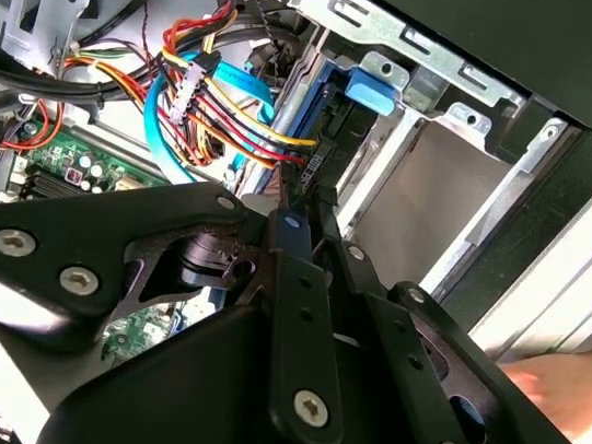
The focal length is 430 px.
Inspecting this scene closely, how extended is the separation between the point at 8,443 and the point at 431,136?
39.3 centimetres

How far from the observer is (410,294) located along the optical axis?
122 millimetres

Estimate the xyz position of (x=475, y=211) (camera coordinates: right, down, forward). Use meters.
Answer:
(0.069, -0.004, 0.170)

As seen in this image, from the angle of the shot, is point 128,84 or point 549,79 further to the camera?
point 128,84

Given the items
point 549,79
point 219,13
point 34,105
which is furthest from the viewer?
point 34,105

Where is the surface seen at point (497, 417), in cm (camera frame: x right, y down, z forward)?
(4.2, 4.1, 9.1)

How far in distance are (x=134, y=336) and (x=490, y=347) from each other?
1.079 feet

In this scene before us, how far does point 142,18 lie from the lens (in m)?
0.283

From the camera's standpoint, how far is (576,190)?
154 millimetres

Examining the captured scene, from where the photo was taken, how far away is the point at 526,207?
157 millimetres

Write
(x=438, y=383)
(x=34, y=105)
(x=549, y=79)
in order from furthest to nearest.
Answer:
(x=34, y=105) → (x=549, y=79) → (x=438, y=383)

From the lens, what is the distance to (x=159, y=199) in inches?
3.85

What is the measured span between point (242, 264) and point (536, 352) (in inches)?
15.58

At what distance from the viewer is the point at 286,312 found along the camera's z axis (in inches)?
3.19

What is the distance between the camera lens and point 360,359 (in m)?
0.089

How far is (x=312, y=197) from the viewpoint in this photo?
157 mm

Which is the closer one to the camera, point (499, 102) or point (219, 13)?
point (499, 102)

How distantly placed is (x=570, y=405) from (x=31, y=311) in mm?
439

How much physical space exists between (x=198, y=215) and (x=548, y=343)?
41.5 centimetres

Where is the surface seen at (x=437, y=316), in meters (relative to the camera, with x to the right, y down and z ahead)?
(0.038, 0.025, 0.117)

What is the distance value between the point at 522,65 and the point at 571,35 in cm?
1.5

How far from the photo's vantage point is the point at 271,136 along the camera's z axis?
0.169 metres

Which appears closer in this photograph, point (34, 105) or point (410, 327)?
point (410, 327)
